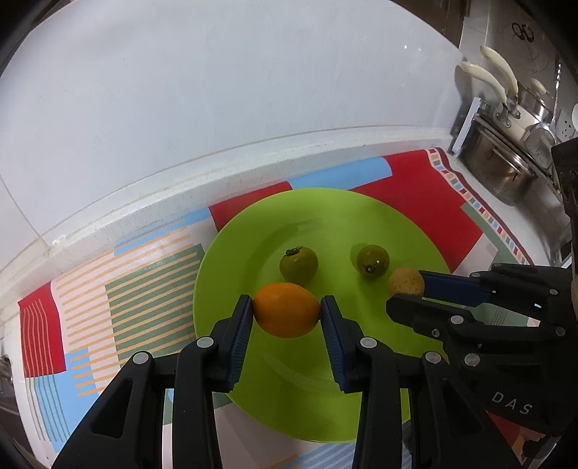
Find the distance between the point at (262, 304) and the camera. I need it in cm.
The point at (262, 304) sits about 10.9 cm away.
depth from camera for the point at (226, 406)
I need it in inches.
Depth: 4.5 in.
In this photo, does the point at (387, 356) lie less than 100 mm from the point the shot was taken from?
yep
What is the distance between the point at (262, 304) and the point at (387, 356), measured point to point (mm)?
About 65 mm.
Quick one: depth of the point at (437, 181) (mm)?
Maybe 284 mm.
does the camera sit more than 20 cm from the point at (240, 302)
nope
